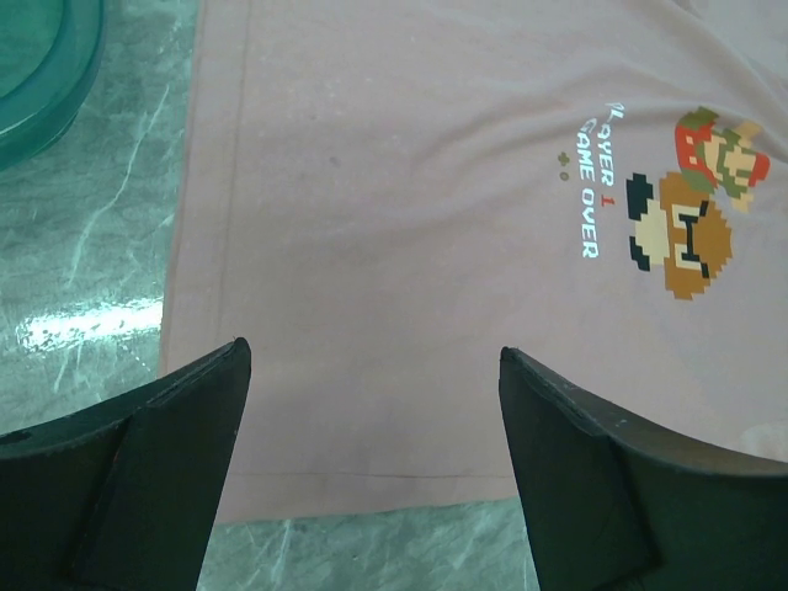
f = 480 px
> Are the gripper's fingertips right or left of the t-shirt at column 431, row 185 from this viewpoint? Format: JSON
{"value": "left"}
> With the wrist camera held in place, toward which side should the translucent teal plastic bin at column 37, row 97 be moved to centre it horizontally in the image? Format: JSON
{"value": "right"}
> Does the translucent teal plastic bin at column 37, row 97 lie closer to the camera than the t-shirt at column 431, row 185, or farther from it? Format: JSON
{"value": "closer"}
